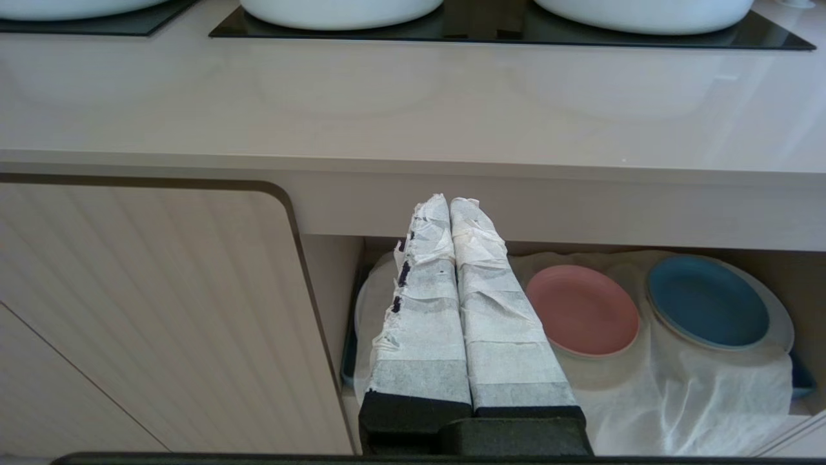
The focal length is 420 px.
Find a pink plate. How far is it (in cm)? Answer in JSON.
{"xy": [583, 310], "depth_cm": 76.0}
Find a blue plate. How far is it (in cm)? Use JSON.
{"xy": [706, 301], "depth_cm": 76.2}
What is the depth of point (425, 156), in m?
0.360
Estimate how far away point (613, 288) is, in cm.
77.1
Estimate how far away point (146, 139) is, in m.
0.378
